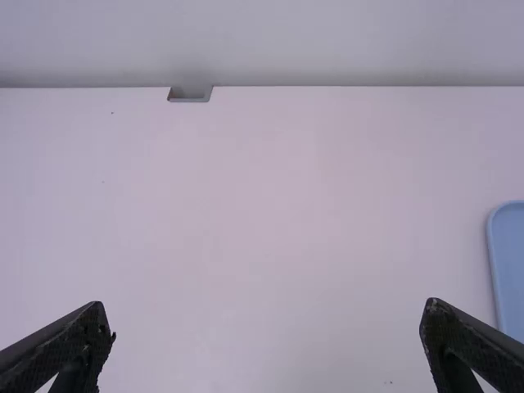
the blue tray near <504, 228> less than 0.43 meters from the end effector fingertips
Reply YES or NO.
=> YES
